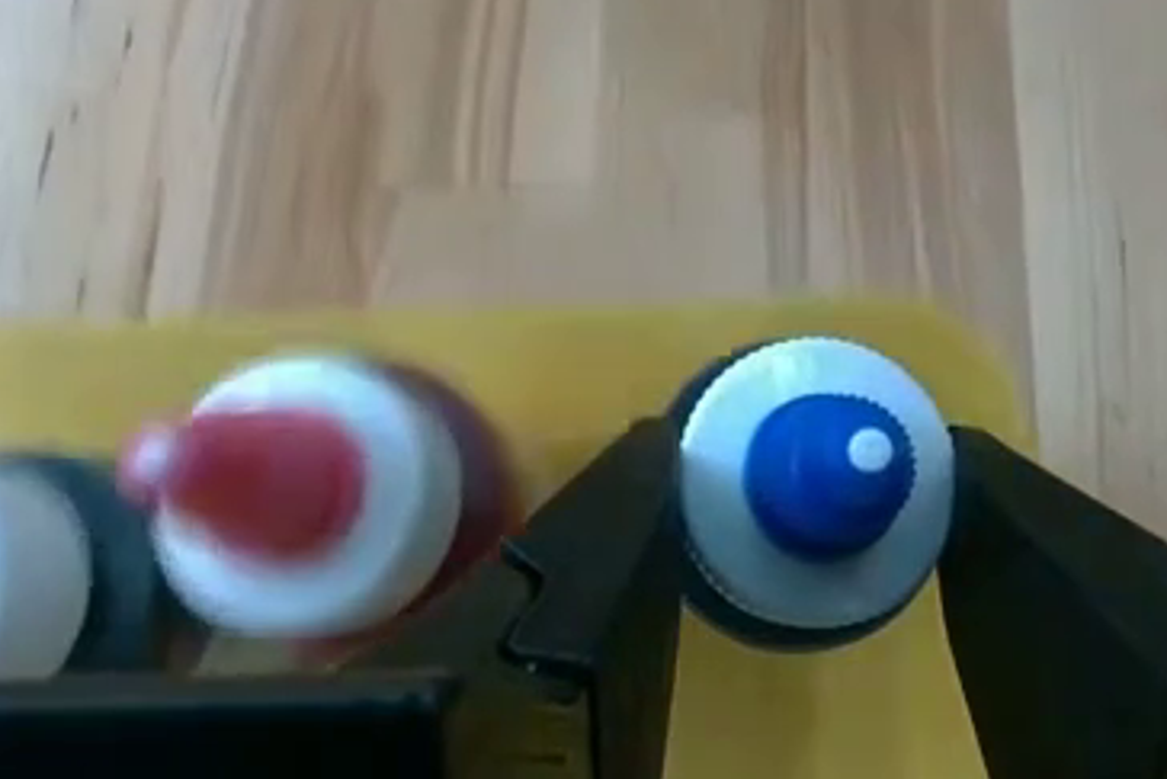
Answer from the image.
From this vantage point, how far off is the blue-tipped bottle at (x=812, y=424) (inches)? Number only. 3
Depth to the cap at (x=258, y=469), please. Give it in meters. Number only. 0.09
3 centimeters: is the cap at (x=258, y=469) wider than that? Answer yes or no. no
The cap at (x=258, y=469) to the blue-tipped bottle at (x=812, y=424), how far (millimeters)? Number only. 47
